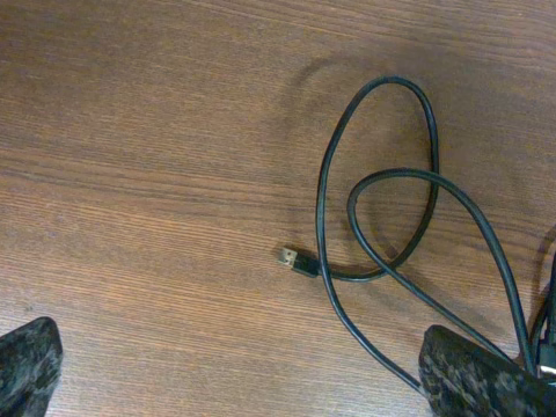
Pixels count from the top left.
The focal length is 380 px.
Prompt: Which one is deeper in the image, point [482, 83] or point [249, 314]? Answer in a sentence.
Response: Of point [249, 314] and point [482, 83], the more distant from the viewpoint is point [482, 83].

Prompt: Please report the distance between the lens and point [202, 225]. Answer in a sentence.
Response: Point [202, 225] appears at a camera distance of 11.4 inches.

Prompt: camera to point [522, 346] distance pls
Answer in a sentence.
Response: From the viewpoint of this photo, point [522, 346] is 11.6 inches away.

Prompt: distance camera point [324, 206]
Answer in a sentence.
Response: From the lens, point [324, 206] is about 11.4 inches away.

